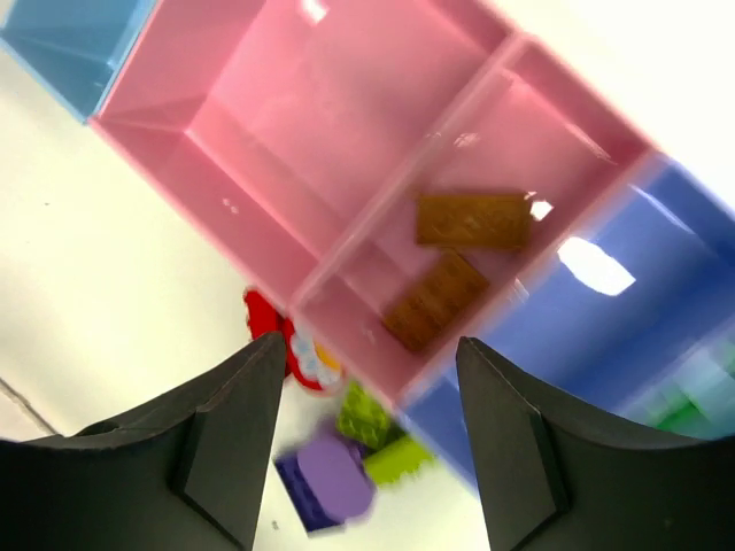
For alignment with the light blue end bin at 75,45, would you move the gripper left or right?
left

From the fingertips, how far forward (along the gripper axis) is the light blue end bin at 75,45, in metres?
0.216 metres

